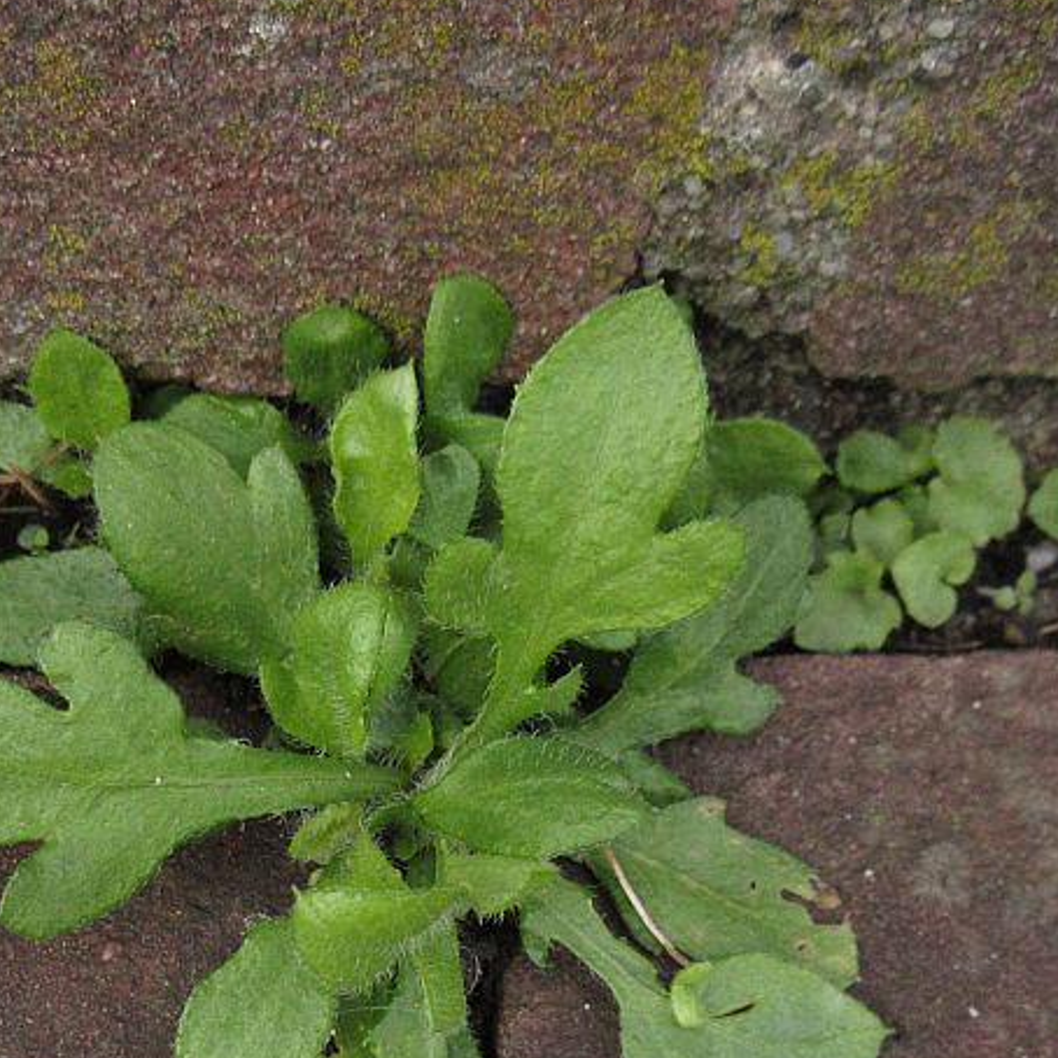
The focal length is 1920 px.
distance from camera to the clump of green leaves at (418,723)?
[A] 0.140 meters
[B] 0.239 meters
A

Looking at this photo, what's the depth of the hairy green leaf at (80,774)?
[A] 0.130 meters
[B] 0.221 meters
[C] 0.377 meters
A

